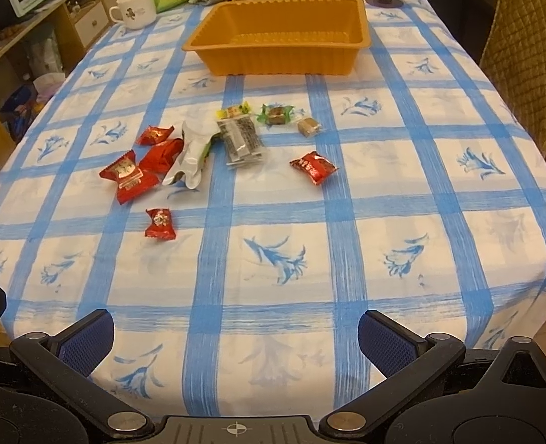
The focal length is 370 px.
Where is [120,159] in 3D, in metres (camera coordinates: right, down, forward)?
(-0.184, -0.077, 0.425)

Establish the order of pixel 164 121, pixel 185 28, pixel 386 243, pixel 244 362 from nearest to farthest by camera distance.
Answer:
pixel 244 362, pixel 386 243, pixel 164 121, pixel 185 28

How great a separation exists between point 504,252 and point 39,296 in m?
0.48

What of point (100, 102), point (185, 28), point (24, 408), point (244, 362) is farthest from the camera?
point (185, 28)

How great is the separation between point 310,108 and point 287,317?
290mm

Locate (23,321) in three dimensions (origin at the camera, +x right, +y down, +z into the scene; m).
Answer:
(-0.260, 0.107, 0.320)

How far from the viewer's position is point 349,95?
0.49 m

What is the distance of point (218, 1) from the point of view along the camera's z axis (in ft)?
2.64

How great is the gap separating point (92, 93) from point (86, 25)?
101.5 centimetres

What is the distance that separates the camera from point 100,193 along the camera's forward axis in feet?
1.39

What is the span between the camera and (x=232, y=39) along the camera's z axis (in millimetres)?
641

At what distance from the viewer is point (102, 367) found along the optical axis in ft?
0.94

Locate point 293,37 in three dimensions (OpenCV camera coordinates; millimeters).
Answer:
(42, -334, 621)

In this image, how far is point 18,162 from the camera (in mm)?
500

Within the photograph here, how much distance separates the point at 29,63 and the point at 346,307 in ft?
5.35

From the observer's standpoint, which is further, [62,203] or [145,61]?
[145,61]

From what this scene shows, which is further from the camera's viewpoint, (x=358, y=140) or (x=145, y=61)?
(x=145, y=61)

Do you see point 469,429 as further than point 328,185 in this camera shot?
No

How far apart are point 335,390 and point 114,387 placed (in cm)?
18.7

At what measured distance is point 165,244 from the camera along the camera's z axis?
0.36 m

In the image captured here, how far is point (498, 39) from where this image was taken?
0.89m

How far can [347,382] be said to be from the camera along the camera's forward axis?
268 mm

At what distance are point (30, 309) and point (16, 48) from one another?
150.0 centimetres
